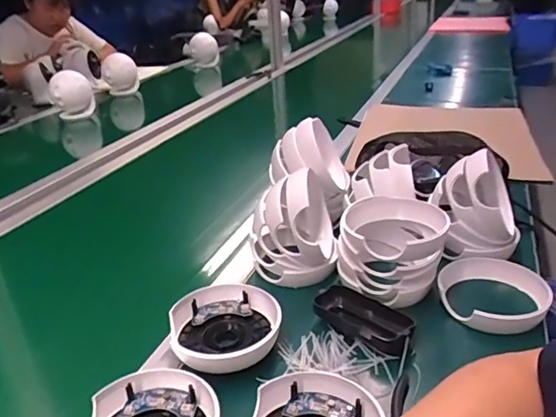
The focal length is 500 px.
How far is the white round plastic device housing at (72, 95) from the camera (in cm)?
146.5
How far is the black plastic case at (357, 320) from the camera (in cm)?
53.8
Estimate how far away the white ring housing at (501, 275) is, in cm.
56.4
